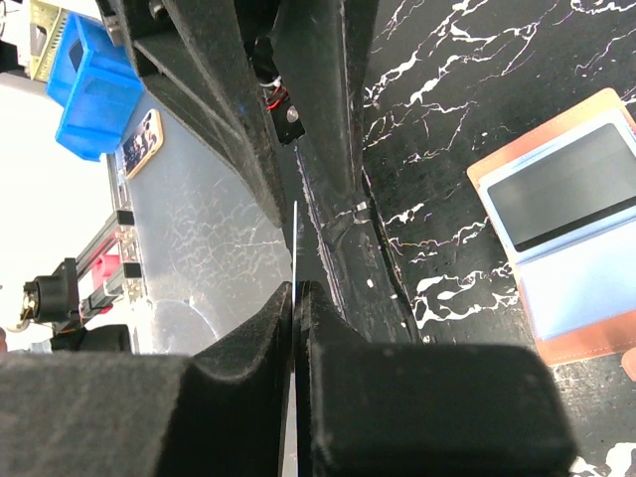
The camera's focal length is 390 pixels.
* **pixel 230,352–the dark card at 556,189 distance:** 0.263 meters.
* **pixel 220,138–pixel 600,81 distance:** 0.261 meters.
* **pixel 110,105–pixel 611,135 distance:** 0.790 meters.
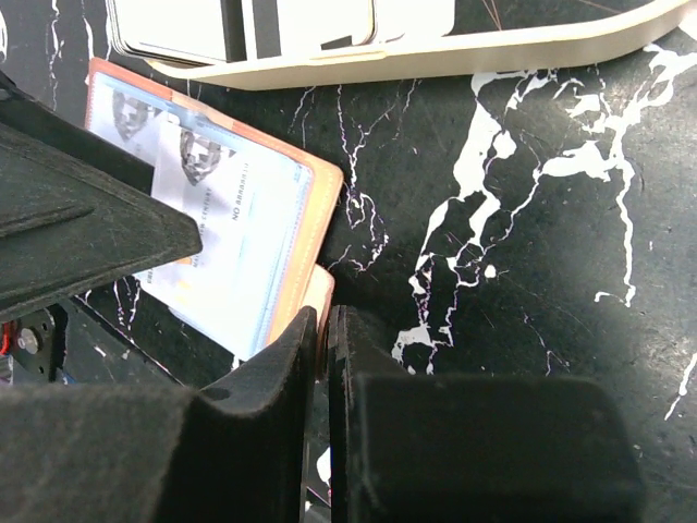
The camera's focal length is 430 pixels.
* **the tan tray at 523,45–pixel 57,227 distance:** 0.136 meters.
* **pixel 498,76–pixel 84,39 distance:** 0.216 meters.
* **pixel 489,286–pixel 96,146 distance:** 0.176 meters.
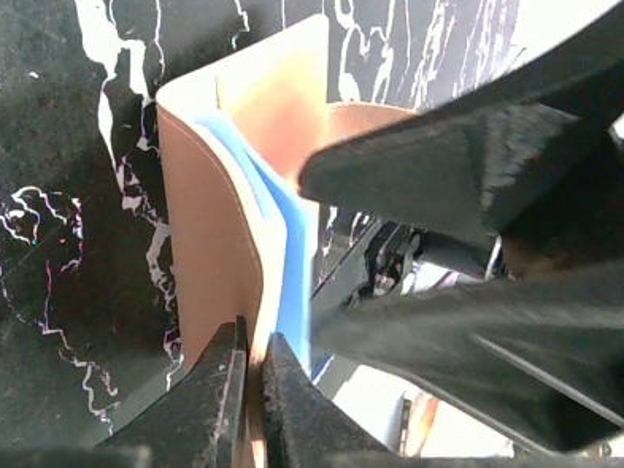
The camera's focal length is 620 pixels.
* **the card holder at 242,197–pixel 243,306 distance:** 0.024 meters.
* **pixel 113,110–pixel 13,425 distance:** 0.087 meters.
* **pixel 431,118–pixel 231,129 distance:** 0.061 meters.
